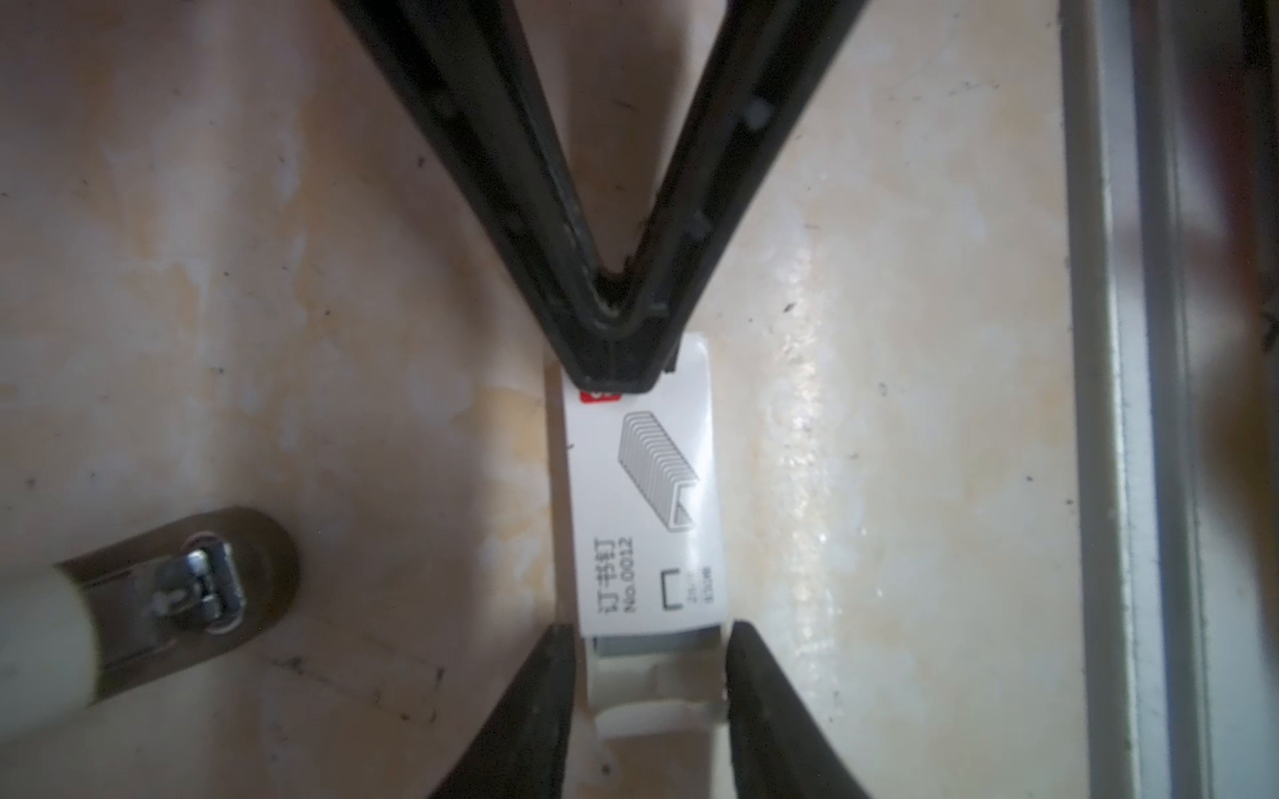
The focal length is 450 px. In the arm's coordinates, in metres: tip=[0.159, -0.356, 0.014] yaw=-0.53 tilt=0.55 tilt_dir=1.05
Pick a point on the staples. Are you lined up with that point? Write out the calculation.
Staples: at (638, 645)
Going straight down, the gripper lands at: (645, 654)
Offset right in the picture ≈ -0.001 m
Offset up in the picture ≈ 0.003 m
Picture right, in the arm's axes = (cos(yaw), sin(yaw)) = (cos(-0.53), sin(-0.53)) = (0.863, -0.506)
Picture up, in the arm's axes = (-sin(yaw), cos(yaw)) = (0.506, 0.863)
Move = offset right * picture right + offset up * picture up = -0.001 * (0.863, -0.506) + 0.003 * (0.506, 0.863) = (0.001, 0.003) m
Target = tip + move = (0.159, -0.356) + (0.001, 0.003) = (0.160, -0.353) m
Length of the move = sqrt(0.001^2 + 0.003^2) = 0.003 m
Lined up (within 0.02 m)? 0.003 < 0.02, so yes
